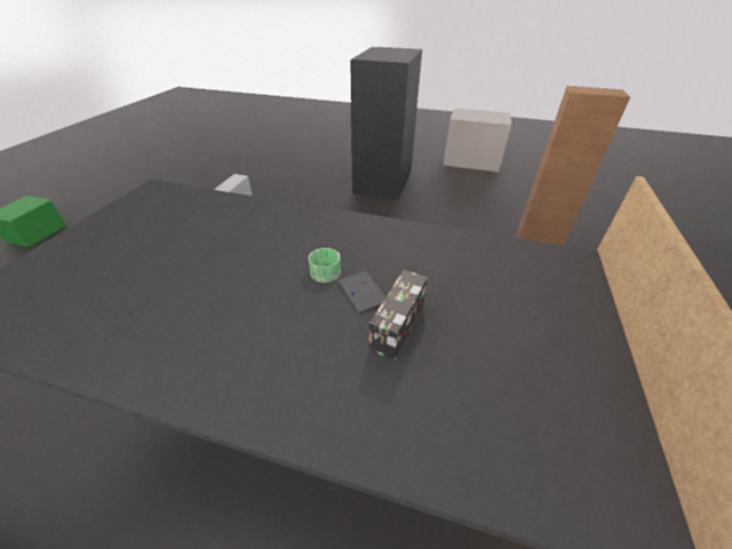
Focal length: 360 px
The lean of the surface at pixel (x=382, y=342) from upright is 0 deg.
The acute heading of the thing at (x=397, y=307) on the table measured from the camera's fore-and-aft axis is 26 deg.
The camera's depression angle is 41 deg.
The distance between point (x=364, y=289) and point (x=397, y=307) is 8.5 inches.
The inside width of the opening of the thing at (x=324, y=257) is 3.8 inches.
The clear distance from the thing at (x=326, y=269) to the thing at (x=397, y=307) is 8.7 inches.
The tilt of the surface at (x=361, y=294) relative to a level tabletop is 0 deg.
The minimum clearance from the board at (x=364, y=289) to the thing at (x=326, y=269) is 0.7 inches.
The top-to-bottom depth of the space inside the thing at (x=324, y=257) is 2.4 inches.
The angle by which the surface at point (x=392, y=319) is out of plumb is 90 deg.
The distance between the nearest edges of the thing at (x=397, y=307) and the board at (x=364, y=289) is 0.8 inches.
